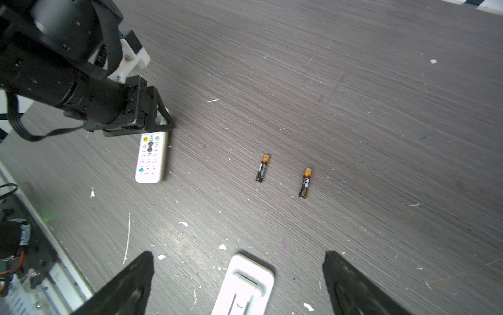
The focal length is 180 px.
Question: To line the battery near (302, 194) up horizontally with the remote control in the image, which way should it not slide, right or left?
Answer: Right

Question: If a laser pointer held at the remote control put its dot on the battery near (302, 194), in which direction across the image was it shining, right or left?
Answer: Right

